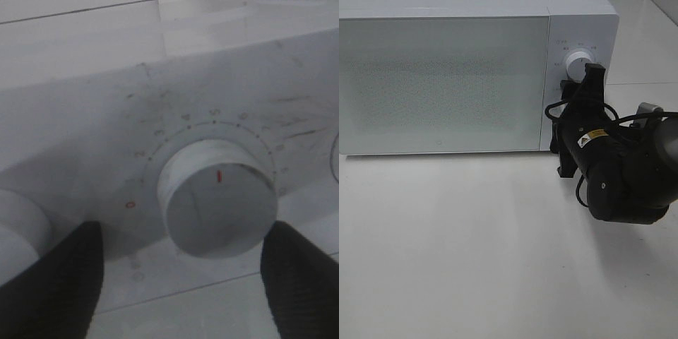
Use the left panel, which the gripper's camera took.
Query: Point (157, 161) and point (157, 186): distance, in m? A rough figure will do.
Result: 0.01m
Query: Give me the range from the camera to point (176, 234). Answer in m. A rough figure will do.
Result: 0.11m
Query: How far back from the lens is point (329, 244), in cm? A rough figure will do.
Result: 15cm
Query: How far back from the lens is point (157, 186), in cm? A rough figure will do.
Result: 12cm
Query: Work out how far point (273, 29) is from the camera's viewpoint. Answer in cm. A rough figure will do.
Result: 12cm
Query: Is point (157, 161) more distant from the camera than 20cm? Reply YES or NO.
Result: NO
